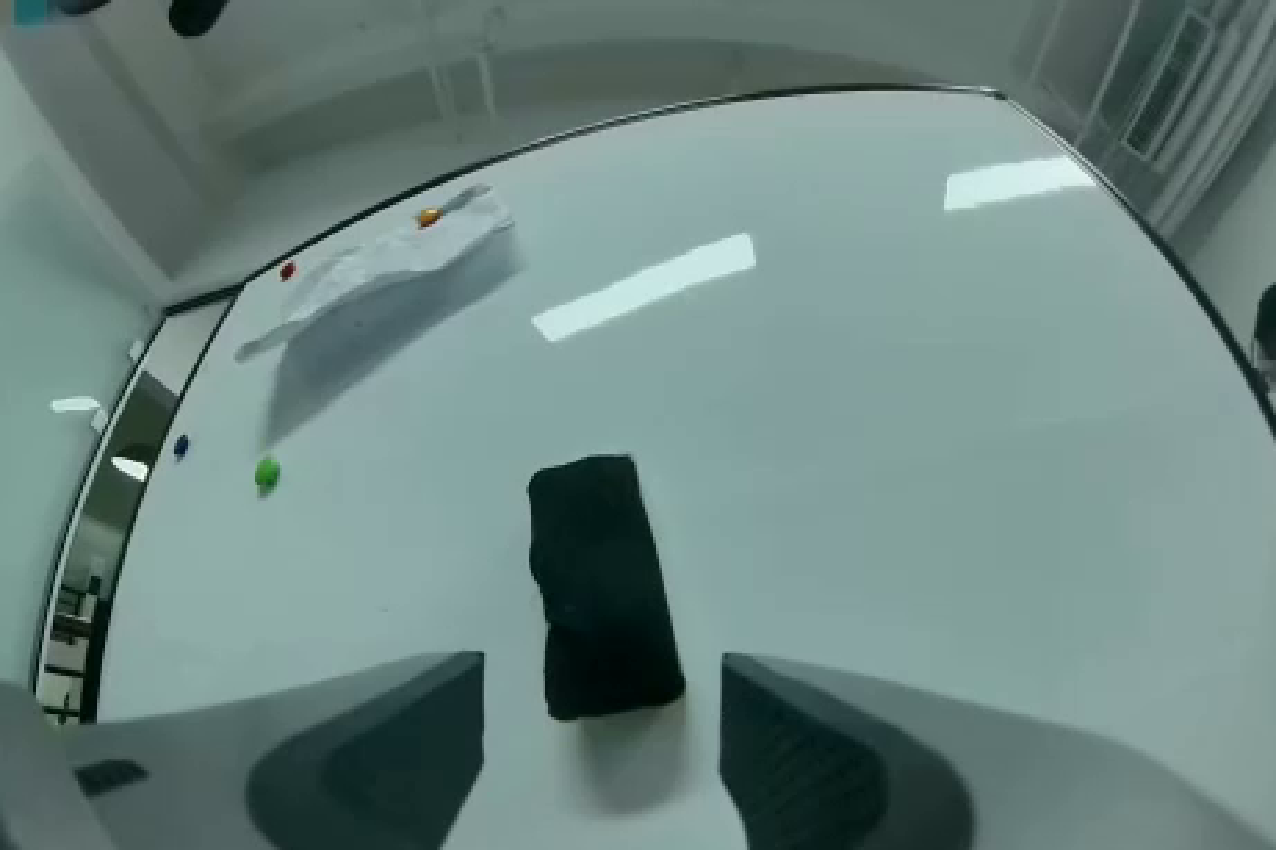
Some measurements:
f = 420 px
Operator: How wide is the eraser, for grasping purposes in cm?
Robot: around 5.0 cm
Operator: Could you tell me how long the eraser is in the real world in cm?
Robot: around 10.5 cm
